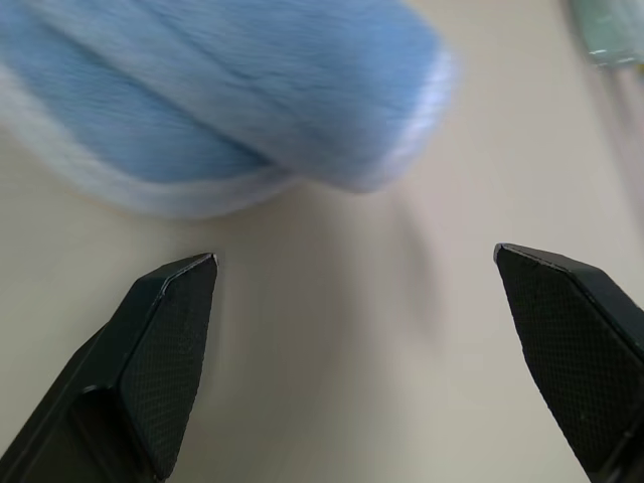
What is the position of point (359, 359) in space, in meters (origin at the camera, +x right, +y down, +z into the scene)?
(0.014, 0.040, 0.133)

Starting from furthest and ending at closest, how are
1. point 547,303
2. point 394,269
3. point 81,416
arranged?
point 394,269 → point 547,303 → point 81,416

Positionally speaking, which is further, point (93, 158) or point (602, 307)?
point (93, 158)

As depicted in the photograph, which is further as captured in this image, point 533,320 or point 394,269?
point 394,269

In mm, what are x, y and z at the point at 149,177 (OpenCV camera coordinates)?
(-40, -15, 94)

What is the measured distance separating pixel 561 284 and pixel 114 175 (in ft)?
0.321

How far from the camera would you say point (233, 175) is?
3.96 inches

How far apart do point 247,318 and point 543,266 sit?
7.3 cm

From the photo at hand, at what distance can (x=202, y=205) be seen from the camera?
101 mm

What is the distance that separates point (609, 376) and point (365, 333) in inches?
3.23

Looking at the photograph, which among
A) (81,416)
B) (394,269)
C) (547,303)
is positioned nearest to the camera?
(81,416)

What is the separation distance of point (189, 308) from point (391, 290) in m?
0.088

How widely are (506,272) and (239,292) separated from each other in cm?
6.9

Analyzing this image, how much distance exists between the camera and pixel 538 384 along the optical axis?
0.268 ft

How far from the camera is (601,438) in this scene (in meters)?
0.064

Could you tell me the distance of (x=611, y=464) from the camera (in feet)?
0.204

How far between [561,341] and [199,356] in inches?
2.85

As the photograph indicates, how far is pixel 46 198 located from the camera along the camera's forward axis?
8.7 centimetres

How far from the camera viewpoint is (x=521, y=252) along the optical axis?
0.092m

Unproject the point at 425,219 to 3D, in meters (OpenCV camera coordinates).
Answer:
(0.045, -0.009, 0.165)

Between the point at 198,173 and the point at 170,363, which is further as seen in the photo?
the point at 198,173

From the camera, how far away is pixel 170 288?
0.236 feet

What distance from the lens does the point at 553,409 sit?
7.6 centimetres
